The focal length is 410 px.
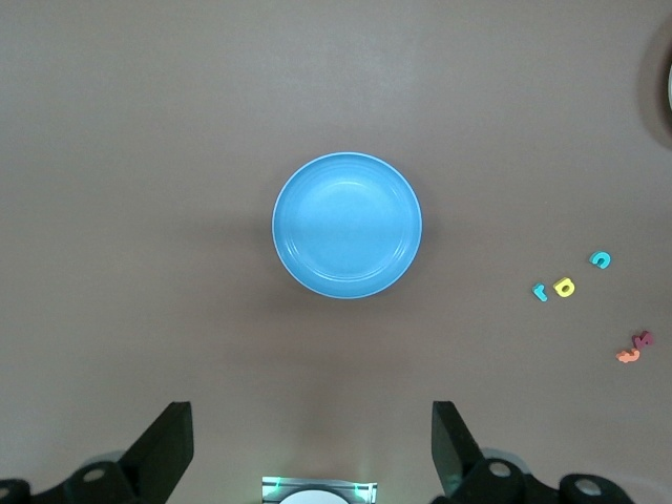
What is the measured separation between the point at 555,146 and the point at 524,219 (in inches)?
4.06

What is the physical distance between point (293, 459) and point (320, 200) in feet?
1.419

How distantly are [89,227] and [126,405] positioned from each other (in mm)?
289

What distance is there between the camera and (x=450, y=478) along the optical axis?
4.94 inches

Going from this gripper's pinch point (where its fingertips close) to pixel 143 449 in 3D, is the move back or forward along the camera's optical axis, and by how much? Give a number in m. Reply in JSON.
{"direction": "back", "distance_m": 0.048}

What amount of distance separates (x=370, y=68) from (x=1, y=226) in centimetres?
54.6

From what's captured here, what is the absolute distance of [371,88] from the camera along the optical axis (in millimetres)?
514

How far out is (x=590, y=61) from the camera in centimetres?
50.6

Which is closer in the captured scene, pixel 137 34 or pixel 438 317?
pixel 137 34

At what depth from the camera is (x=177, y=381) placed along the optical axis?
24.75 inches

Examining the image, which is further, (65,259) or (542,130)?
(65,259)

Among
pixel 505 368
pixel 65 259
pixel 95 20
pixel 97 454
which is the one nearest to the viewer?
pixel 95 20

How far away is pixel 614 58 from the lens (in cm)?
50.5

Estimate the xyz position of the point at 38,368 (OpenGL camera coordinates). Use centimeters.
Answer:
(-46.4, -17.2, -62.1)

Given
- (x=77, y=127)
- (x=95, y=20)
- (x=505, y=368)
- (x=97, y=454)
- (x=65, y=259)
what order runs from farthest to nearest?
(x=97, y=454)
(x=505, y=368)
(x=65, y=259)
(x=77, y=127)
(x=95, y=20)

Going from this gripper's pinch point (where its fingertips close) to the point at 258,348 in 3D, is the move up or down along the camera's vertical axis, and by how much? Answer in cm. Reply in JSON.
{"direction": "down", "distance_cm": 7.5}

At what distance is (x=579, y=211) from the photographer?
558 millimetres

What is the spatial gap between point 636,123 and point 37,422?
3.237 feet

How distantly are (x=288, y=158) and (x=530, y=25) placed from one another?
0.341m

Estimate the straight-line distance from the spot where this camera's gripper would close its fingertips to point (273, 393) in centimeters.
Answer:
50.2

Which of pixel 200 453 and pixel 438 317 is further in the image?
pixel 200 453

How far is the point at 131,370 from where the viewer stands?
62.3 centimetres

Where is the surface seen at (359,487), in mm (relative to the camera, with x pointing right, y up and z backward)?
(35, -392, -686)

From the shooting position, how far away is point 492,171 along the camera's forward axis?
1.782 ft

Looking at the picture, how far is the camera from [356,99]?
0.517 meters

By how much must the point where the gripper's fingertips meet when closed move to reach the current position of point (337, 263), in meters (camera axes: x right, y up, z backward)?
(0.008, 0.053, -0.406)

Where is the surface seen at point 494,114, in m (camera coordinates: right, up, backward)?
(0.200, 0.183, -0.523)
